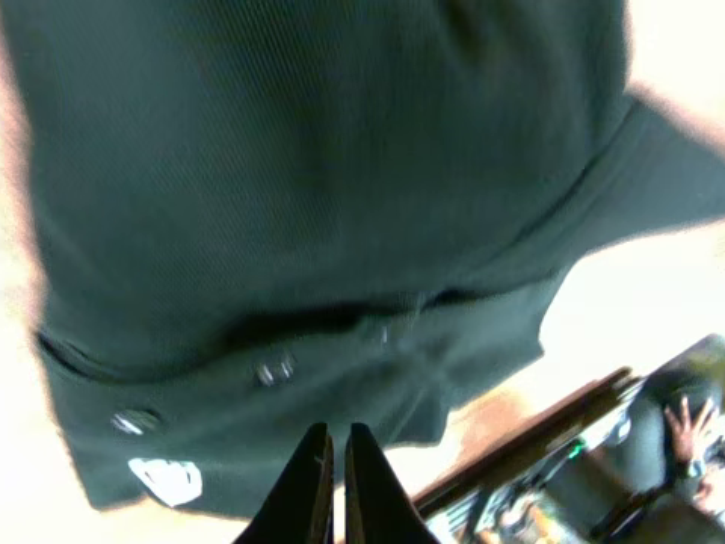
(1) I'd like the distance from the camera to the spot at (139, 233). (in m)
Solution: 0.110
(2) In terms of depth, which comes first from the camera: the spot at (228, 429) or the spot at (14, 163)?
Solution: spot at (14, 163)
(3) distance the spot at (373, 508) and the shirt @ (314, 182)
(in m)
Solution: 0.077
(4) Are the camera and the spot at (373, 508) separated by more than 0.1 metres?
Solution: No
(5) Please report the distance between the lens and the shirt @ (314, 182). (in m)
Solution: 0.118
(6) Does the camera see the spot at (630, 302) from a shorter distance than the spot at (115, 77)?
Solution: No
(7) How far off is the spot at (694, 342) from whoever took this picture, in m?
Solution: 0.638
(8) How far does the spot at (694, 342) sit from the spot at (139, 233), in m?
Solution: 0.716
